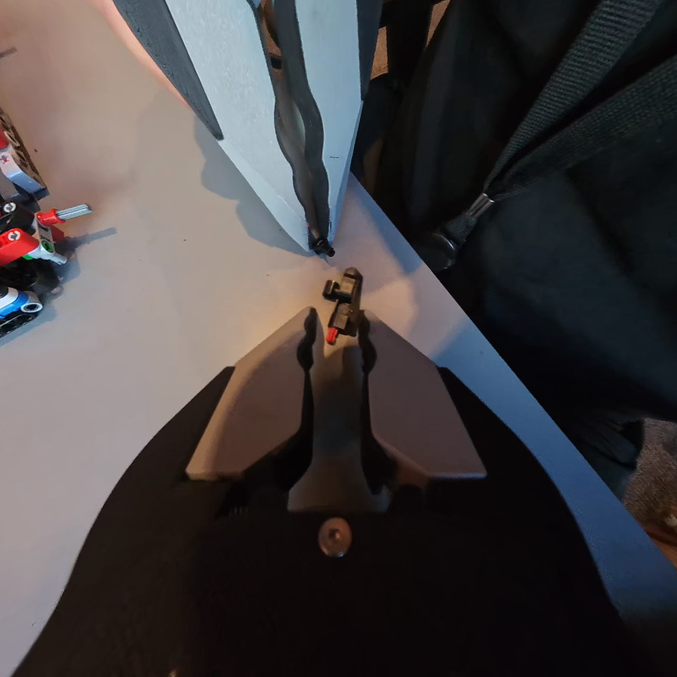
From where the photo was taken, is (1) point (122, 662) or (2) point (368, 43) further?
(2) point (368, 43)

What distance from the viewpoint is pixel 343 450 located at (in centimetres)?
14.0

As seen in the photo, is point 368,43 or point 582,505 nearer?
point 368,43

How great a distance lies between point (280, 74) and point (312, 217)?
0.341 feet

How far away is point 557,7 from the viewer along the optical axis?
106mm

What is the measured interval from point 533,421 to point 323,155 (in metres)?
0.16

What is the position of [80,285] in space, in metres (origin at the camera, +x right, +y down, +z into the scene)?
(-0.143, -0.029, 0.157)

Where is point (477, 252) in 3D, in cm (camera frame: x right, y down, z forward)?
(8.1, -5.1, 16.7)

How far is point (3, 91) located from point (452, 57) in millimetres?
286

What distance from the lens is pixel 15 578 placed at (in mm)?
124

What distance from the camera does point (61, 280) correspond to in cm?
15.8

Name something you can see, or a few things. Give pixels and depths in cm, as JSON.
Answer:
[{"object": "small black Lego assembly", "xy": [344, 297], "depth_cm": 14.5}, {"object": "white table", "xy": [165, 329], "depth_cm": 15.3}]

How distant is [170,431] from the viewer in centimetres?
7.3

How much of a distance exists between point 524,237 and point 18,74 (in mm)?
338

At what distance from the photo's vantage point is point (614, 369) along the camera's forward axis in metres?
0.14

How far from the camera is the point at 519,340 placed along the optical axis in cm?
17.4

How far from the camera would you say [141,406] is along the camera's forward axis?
14.3cm

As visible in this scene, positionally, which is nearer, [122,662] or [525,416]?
[122,662]
